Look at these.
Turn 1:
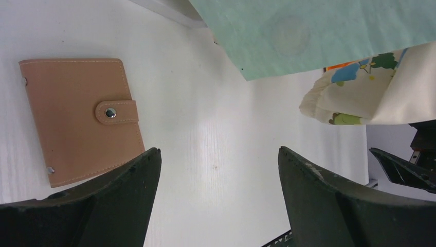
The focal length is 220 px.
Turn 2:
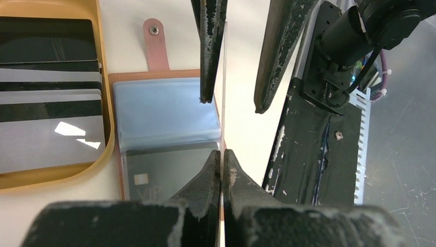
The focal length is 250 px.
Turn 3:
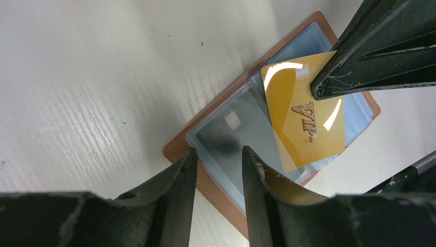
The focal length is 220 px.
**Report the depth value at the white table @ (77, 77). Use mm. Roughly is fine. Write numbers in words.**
one hundred twenty-eight millimetres

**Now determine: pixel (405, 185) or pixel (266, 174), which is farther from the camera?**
pixel (405, 185)

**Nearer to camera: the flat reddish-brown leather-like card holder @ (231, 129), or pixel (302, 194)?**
pixel (302, 194)

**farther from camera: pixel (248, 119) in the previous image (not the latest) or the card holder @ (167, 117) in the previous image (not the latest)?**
pixel (248, 119) in the previous image (not the latest)

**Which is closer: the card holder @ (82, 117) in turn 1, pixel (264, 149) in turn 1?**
the card holder @ (82, 117) in turn 1

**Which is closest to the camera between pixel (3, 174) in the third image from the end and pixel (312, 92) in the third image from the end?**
pixel (3, 174) in the third image from the end

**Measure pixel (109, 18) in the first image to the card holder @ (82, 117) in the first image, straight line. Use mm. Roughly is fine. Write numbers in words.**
one hundred six millimetres

